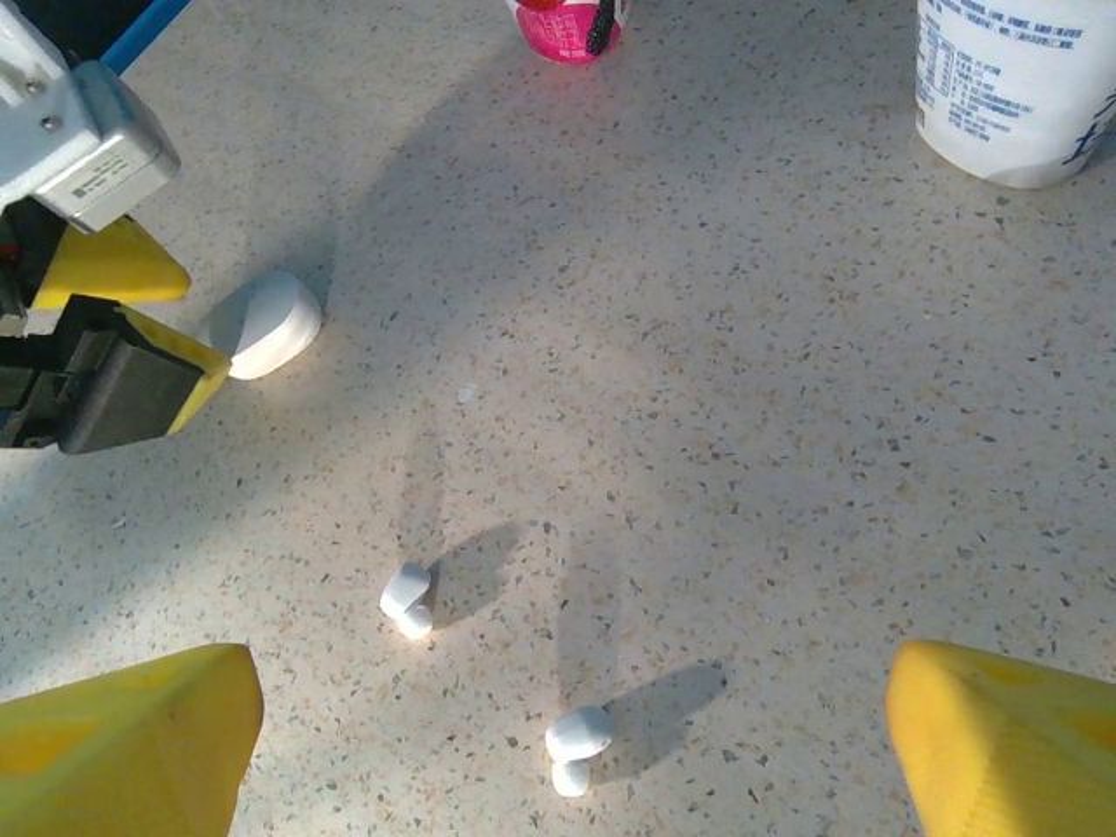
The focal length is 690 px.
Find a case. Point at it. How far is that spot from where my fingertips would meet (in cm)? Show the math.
Where the fingertips would meet: pixel (570, 679), depth: about 9.3 cm
Case: pixel (267, 321), depth: about 31.6 cm
Ahead = object depth - fingertip depth = 31.6 - 9.3 = 22.3 cm
Right of the fingertips: about -13.7 cm
Down from the fingertips: about -8.3 cm
Distance = sqrt(ahead^2 + right^2 + down^2) = sqrt(22.3^2 + (-13.7)^2 + (-8.3)^2) = 27.5 cm
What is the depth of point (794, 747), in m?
0.201
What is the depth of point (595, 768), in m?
0.216
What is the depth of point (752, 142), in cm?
29.9
